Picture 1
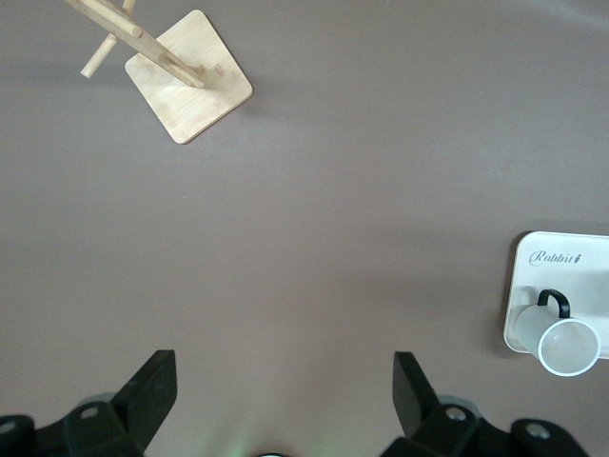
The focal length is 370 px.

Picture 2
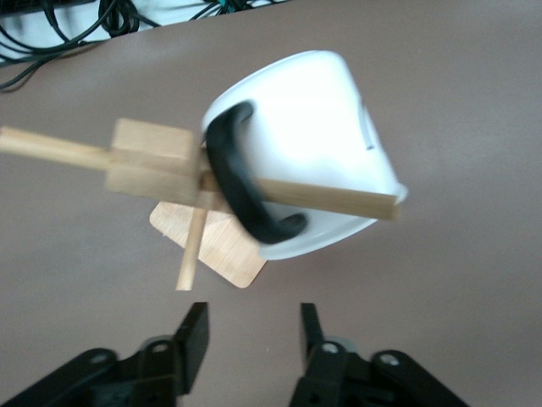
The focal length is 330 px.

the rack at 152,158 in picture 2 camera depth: 11.0 cm.
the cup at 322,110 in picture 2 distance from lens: 16.2 cm.
